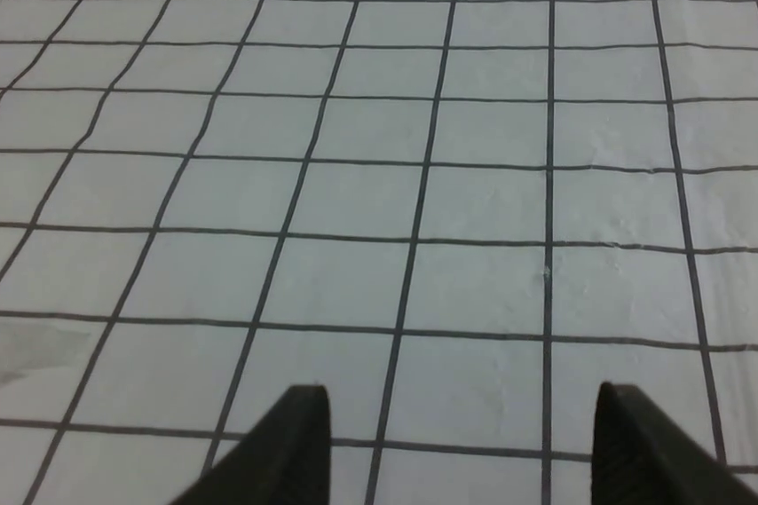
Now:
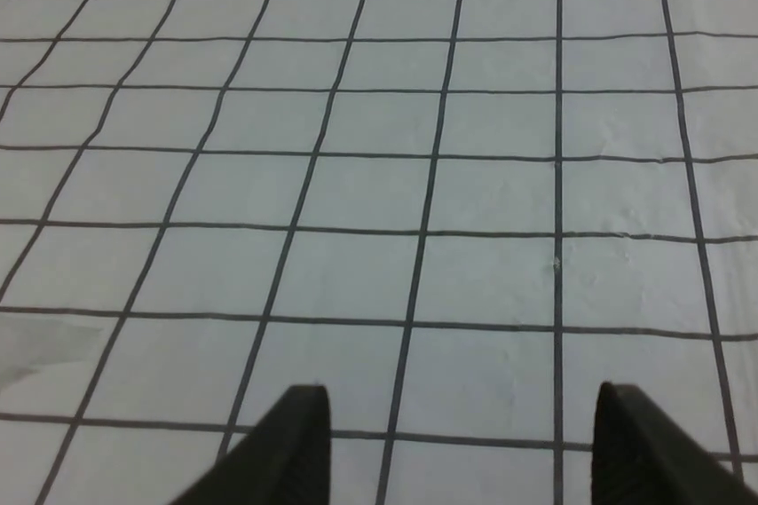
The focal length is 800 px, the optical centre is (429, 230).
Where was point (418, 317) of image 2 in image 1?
[408, 325]
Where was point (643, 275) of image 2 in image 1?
[633, 285]
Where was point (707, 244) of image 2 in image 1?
[696, 255]
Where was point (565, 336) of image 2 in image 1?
[554, 345]
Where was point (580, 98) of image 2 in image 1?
[571, 108]
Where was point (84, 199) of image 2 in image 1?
[74, 202]
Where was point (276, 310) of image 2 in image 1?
[266, 316]
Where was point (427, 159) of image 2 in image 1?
[419, 166]
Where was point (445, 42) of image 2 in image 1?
[437, 49]
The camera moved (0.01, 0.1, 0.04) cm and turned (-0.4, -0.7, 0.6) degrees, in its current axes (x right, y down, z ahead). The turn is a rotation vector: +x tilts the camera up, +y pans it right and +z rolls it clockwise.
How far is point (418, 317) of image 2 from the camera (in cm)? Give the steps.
Same point in image 1: (408, 325)
Lens distortion: small
Without the rotation = (408, 325) rotated by (0.4, 0.7, -0.6) degrees = (419, 319)
Parallax in y = 319 - 317 = 2 px, too small to triangulate
Estimated depth ≈ 26.4 cm
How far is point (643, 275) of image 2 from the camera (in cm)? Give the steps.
Same point in image 1: (633, 285)
Lens distortion: small
Without the rotation = (633, 285) rotated by (0.4, 0.7, -0.6) degrees = (644, 277)
Parallax in y = 277 - 275 = 2 px, too small to triangulate
Estimated depth ≈ 26.9 cm
